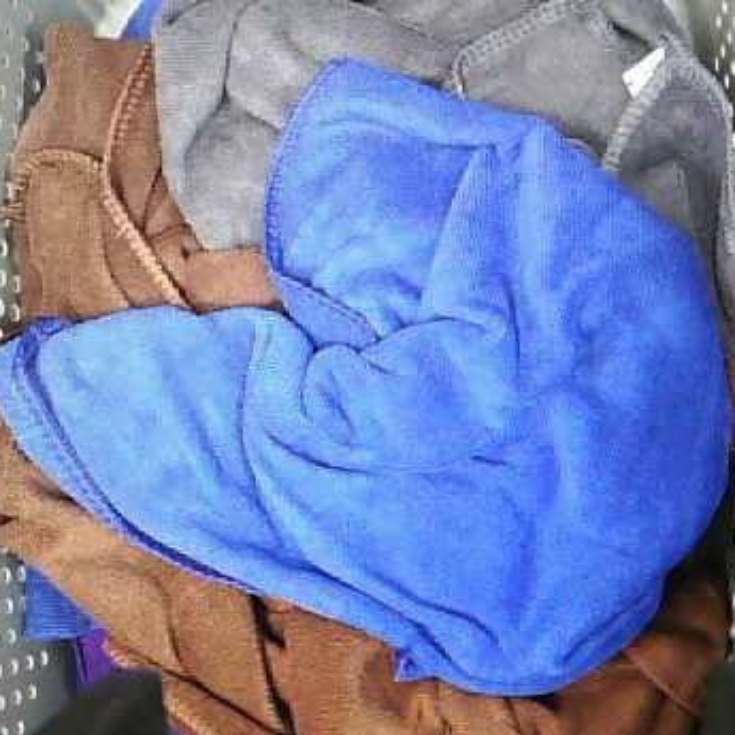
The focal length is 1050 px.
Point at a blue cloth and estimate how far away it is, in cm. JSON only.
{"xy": [465, 459], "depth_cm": 33.8}
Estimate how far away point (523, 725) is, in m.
0.33
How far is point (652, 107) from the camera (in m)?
0.34
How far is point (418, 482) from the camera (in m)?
0.34
